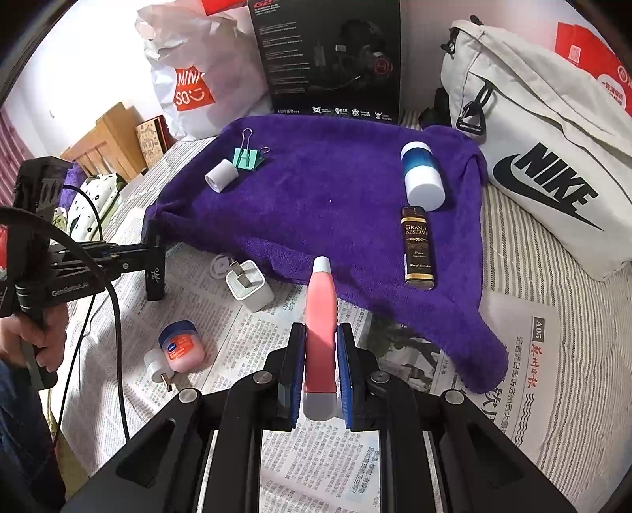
(1) To approach the Vaseline jar, should a gripper at the image's centre head left or right in the picture?
Solution: left
(2) With columns numbered from the right edge, is the column shift that would bring the Vaseline jar to the centre negative or positive?
Solution: negative
(3) If a waterline drawn on the image rose steadily from its bottom edge, which of the brown-gold tube @ x=418, y=249 or the Vaseline jar would it reach last?
Solution: the brown-gold tube
(4) Which way should the brown-gold tube @ x=418, y=249 slide to get closer to the centre of the photo, right or left?
Solution: left
(5) After exchanging the two side halves of this picture, would the right half contain the blue-and-white bottle @ x=422, y=176?
Solution: no
